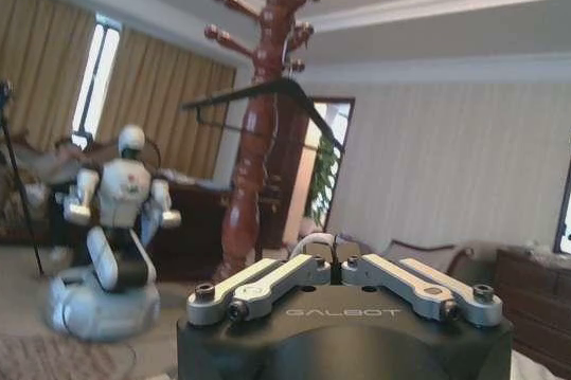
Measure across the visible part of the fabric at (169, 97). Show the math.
Physical size ~ 114.5 cm
Edges: (155, 141), (185, 50)
Size in the image = sqrt((185 - 155)**2 + (141 - 50)**2) = 96 px
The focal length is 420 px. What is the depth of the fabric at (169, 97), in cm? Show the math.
Distance from the camera = focal length * physical size / size in the image = 420 * 114.5 / 96 = 500.9 cm
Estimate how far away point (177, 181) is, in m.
3.186
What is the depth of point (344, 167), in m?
4.742
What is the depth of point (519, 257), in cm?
280.9
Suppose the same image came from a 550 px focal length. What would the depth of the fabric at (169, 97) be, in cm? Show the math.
Distance from the camera = focal length * physical size / size in the image = 550 * 114.5 / 96 = 656.0 cm
